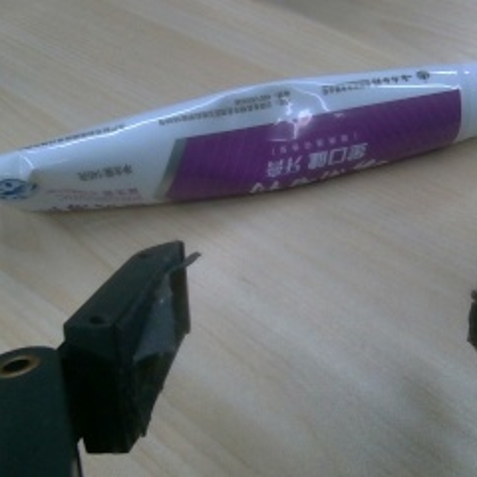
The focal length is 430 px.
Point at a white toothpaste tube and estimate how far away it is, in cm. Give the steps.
Pixel: (281, 134)
Endpoints: (216, 95), (233, 193)
Span in pixels = sqrt((233 - 216)^2 + (193 - 95)^2) = 99 px
Actual span ≈ 3.4 cm
Distance from the camera = focal length * actual span / span in pixels = 430 * 3.4 / 99 = 14.8 cm
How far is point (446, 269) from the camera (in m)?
0.15
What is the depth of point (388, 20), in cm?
22.8
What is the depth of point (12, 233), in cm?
16.2
